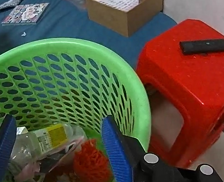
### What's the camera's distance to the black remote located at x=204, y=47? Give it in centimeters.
49.2 centimeters.

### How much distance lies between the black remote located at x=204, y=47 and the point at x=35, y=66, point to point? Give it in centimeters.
42.9 centimeters.

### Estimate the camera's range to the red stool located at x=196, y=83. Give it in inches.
17.5 inches.

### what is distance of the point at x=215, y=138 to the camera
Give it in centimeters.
69.4 centimeters.

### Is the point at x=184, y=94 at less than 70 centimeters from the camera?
Yes.

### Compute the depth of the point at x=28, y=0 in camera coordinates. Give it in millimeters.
950 millimeters.

